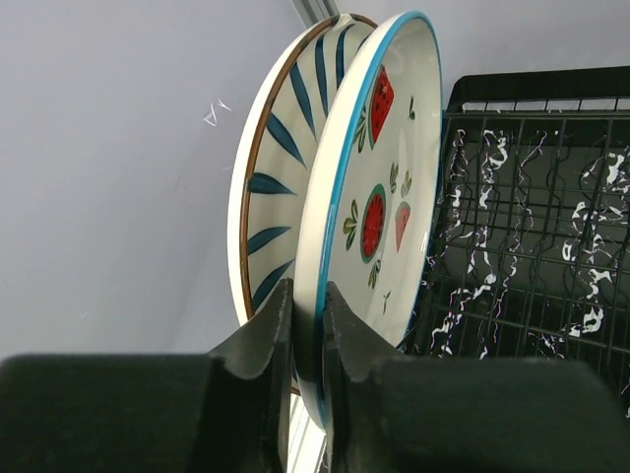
- blue-rimmed plate position in the image: <380, 186>
